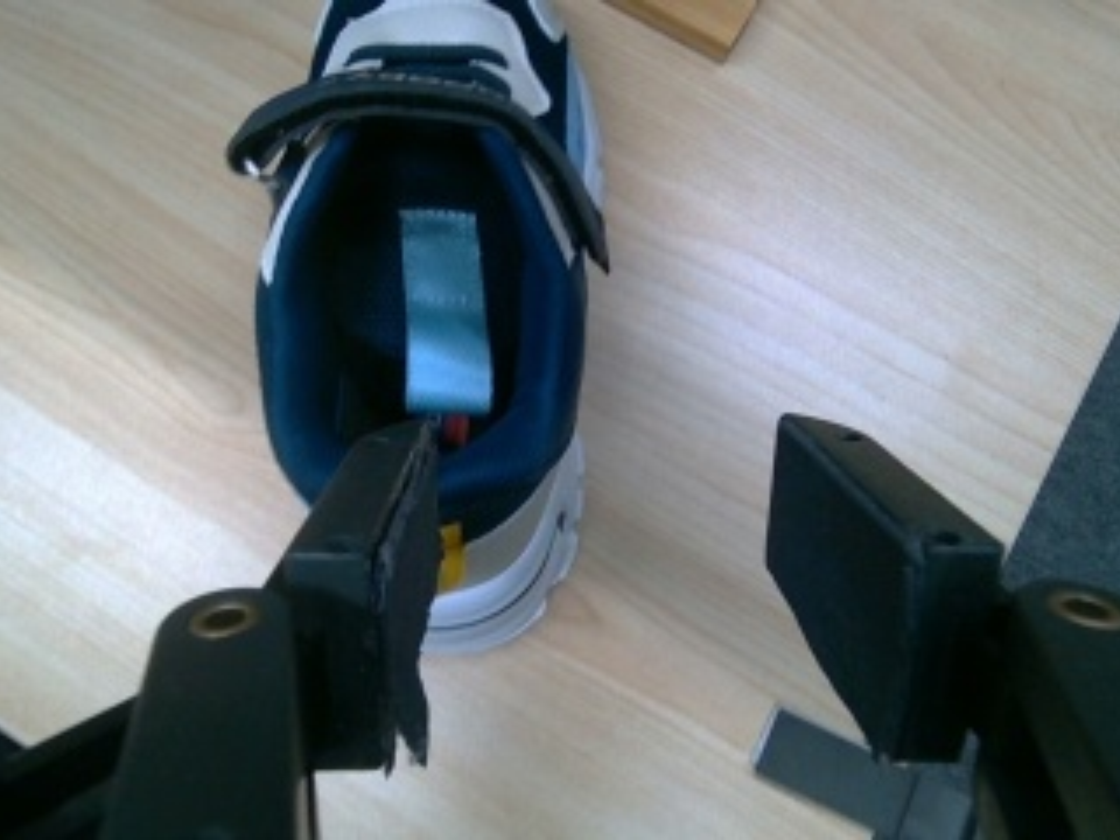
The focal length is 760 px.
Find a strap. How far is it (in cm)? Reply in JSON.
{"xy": [358, 96], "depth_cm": 15.6}
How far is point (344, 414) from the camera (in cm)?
19.8
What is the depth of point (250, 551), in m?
0.234
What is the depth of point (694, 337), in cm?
25.0
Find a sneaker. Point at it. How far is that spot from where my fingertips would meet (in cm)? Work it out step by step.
Where the fingertips would meet: at (601, 464), depth ≈ 11.2 cm
Sneaker: at (421, 155), depth ≈ 19.9 cm
Ahead = object depth − fingertip depth = 19.9 − 11.2 = 8.7 cm
Right of the fingertips ≈ -4.0 cm
Down from the fingertips ≈ -7.6 cm
Distance = √(ahead² + right² + down²) = √(8.7² + (-4.0)² + (-7.6)²) = 12.2 cm
